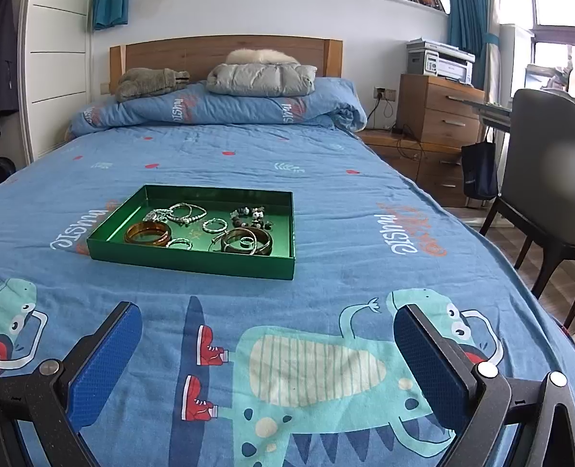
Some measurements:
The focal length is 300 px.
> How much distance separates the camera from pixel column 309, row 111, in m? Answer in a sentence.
The depth of pixel column 309, row 111 is 1.372 meters.
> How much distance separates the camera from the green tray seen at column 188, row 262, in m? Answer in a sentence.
The depth of the green tray seen at column 188, row 262 is 0.367 meters.
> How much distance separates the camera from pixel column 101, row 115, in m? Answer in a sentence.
The depth of pixel column 101, row 115 is 1.231 meters.
